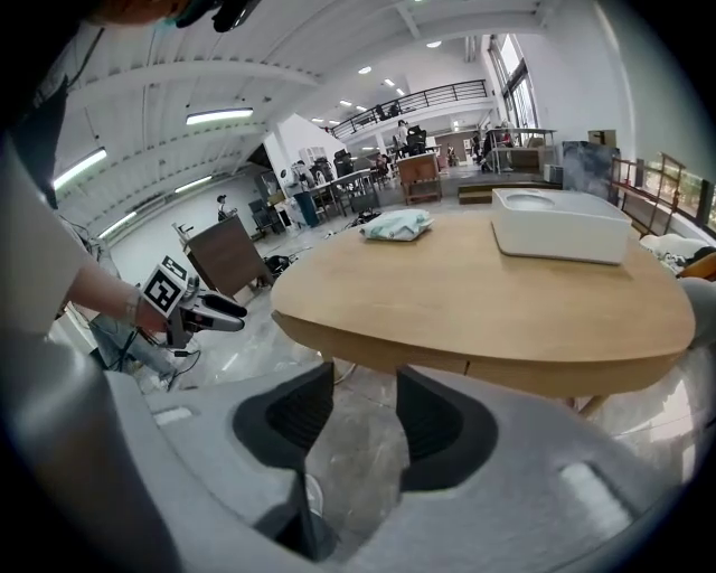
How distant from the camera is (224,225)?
111.7cm

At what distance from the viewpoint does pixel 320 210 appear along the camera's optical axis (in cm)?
398.5

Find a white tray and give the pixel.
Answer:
(559, 224)

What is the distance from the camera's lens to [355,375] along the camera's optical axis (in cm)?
63.0

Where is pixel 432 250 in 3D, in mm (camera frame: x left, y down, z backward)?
(-148, -61, -335)

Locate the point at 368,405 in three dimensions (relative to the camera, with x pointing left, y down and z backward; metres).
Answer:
(-0.025, 0.447, -0.515)

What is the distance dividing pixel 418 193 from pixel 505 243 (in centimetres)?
300.2

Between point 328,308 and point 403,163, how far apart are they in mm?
2938

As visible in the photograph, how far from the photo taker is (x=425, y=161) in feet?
7.254

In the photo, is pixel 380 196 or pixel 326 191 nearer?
pixel 380 196

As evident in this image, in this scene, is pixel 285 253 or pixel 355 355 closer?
pixel 355 355

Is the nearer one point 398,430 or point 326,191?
point 398,430

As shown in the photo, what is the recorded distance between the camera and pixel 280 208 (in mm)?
4002

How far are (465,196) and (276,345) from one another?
2.782 m

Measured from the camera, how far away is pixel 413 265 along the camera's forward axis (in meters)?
0.309

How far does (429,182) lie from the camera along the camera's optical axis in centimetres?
254.3

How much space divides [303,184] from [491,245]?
3.815 m

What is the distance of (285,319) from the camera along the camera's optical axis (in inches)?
12.66
